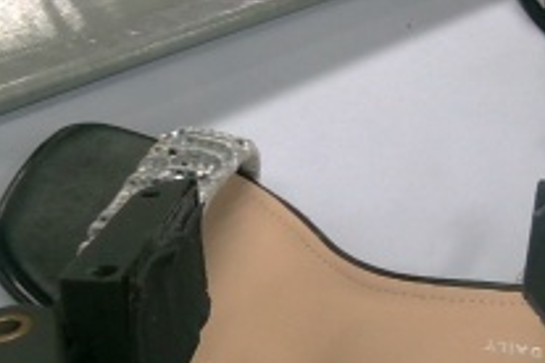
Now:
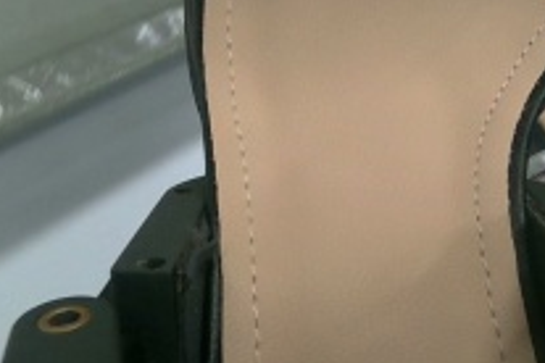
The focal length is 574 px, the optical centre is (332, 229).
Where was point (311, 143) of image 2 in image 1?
out of view
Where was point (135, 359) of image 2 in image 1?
on the gripper
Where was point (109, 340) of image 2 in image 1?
on the gripper
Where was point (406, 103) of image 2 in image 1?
out of view
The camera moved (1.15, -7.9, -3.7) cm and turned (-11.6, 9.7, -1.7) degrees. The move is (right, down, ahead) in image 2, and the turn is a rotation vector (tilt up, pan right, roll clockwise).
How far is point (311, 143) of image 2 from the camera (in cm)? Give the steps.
Match in image 1: out of view, so can't triangulate
Depth by eye ≈ 8.7 cm
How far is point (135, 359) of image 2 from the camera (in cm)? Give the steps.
Match in image 1: it moves with the camera, so can't triangulate
Depth by eye ≈ 7.4 cm
